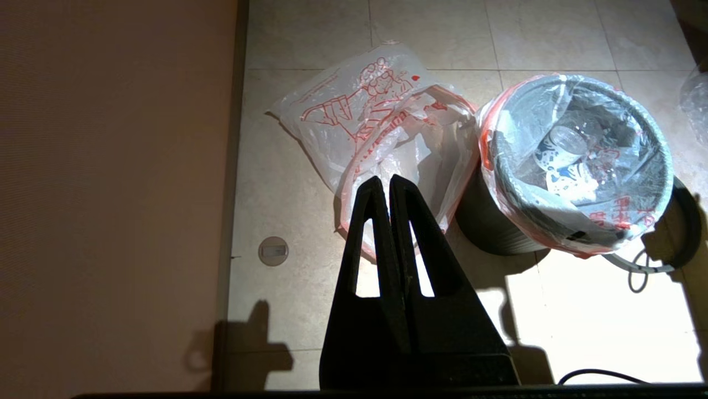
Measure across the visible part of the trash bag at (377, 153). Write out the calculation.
True size ≈ 32.7 cm
Edges: (326, 183), (467, 102)
Size in the image = sqrt((467 - 326)^2 + (183 - 102)^2) = 163 px
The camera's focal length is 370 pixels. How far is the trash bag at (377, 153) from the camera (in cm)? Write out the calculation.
Distance = focal length * true size / size in the image = 370 * 32.7 / 163 = 74.2 cm
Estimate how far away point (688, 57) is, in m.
1.083
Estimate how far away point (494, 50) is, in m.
1.027
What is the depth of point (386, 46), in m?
0.865
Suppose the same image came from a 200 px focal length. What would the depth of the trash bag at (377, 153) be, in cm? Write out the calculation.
Distance = focal length * true size / size in the image = 200 * 32.7 / 163 = 40.1 cm
